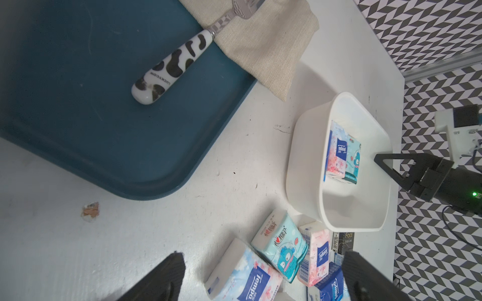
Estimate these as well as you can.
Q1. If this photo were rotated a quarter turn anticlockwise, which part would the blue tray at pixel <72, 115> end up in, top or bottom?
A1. bottom

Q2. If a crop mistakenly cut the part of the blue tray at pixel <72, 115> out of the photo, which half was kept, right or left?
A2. right

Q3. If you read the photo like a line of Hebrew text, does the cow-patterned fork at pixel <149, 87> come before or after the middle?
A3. after

